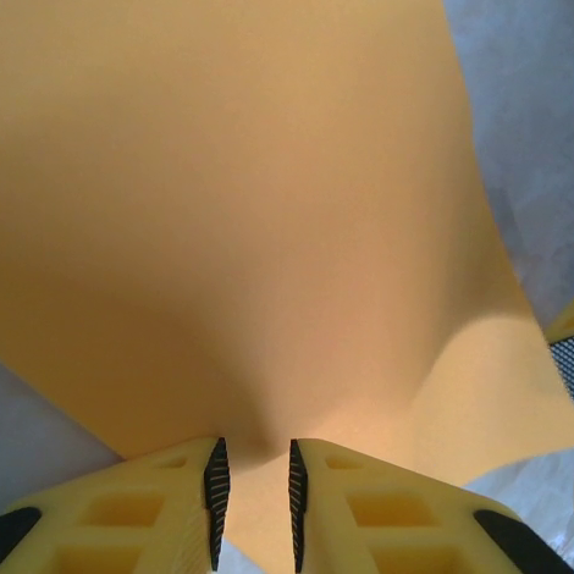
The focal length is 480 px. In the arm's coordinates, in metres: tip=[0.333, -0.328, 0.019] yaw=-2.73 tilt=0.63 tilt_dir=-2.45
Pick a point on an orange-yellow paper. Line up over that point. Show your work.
Orange-yellow paper: at (199, 207)
Spot straight below the gripper: (244, 449)
Offset right in the image: about -0.010 m
Offset up in the image: about 0.050 m
Image right, in the arm's axes = (cos(yaw), sin(yaw)) = (cos(-2.73), sin(-2.73)) = (-0.916, -0.400)
Image up, in the arm's axes = (-sin(yaw), cos(yaw)) = (0.400, -0.916)
Move = offset right * image right + offset up * image up = -0.010 * (-0.916, -0.400) + 0.050 * (0.400, -0.916) = (0.029, -0.042) m
New position = tip + move = (0.333, -0.328) + (0.029, -0.042) = (0.362, -0.370) m
Length of the move = sqrt(0.029^2 + (-0.042)^2) = 0.051 m
Lined up before the move (within 0.02 m)? 0.051 >= 0.02, so no
